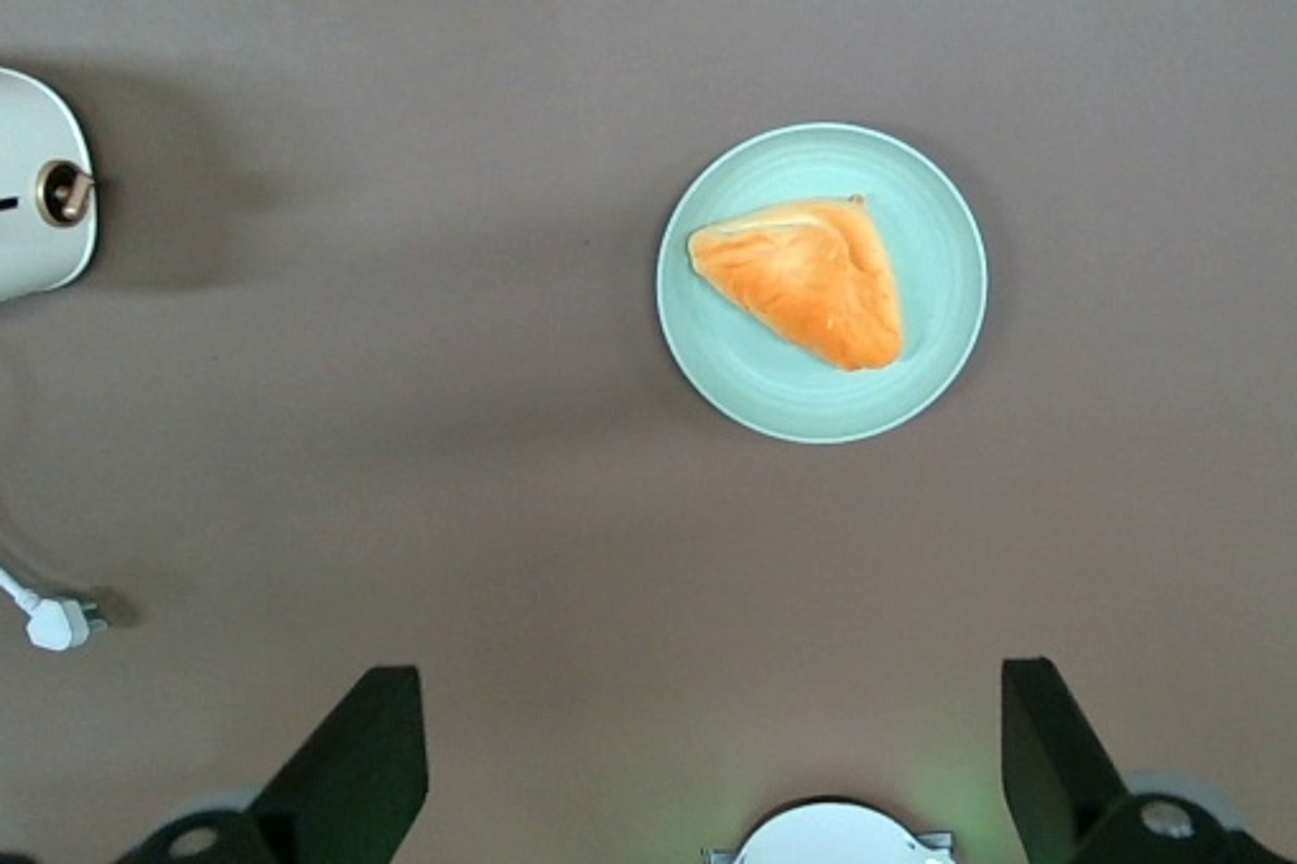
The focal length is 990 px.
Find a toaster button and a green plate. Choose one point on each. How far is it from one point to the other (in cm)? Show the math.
Toaster button: pixel (64, 194), depth ≈ 56.2 cm
Green plate: pixel (826, 406), depth ≈ 61.6 cm
Offset in the image plane ≈ 46.0 cm
Depth offset = 61.6 − 56.2 = 5.4 cm
Total distance = √(offset in the image plane² + depth offset²) = √(46.0² + 5.4²) = 46.3 cm
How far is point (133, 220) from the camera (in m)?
0.61
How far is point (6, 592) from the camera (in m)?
0.68
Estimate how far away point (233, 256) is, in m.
0.61
